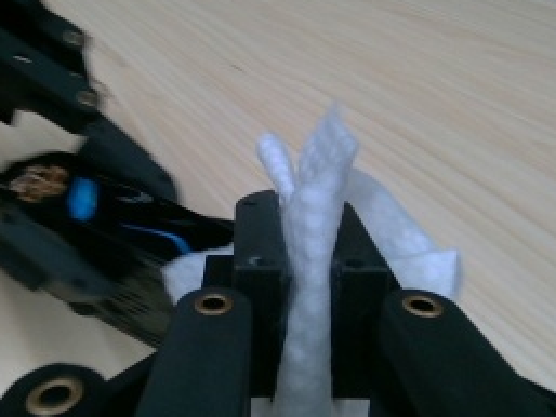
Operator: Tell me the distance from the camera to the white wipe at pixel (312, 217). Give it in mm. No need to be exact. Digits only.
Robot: 91
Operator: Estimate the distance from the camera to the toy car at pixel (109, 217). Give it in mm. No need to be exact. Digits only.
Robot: 135
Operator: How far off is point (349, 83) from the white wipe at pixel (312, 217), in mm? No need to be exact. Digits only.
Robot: 224
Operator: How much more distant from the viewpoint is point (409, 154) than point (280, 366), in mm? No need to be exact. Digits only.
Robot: 170
